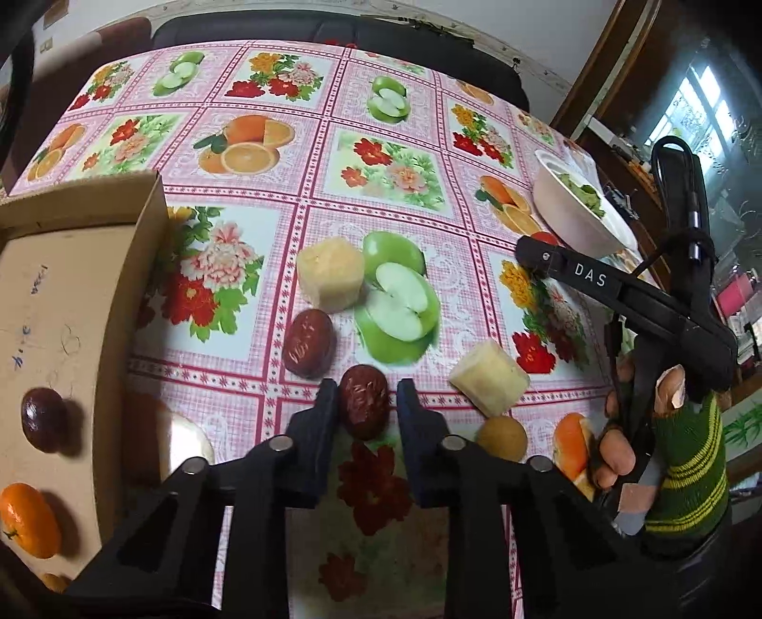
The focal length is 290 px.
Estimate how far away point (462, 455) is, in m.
0.072
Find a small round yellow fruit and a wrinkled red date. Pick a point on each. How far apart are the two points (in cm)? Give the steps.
Small round yellow fruit: pixel (502, 437), depth ≈ 11.6 cm
Wrinkled red date: pixel (363, 405), depth ≈ 11.3 cm
Gap across the image ≈ 6.7 cm
Depth gap = 11.6 - 11.3 = 0.3 cm
Total distance = √(gap across the image² + depth gap²) = √(6.7² + 0.3²) = 6.7 cm
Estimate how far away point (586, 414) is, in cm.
15.6
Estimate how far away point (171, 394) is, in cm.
10.6
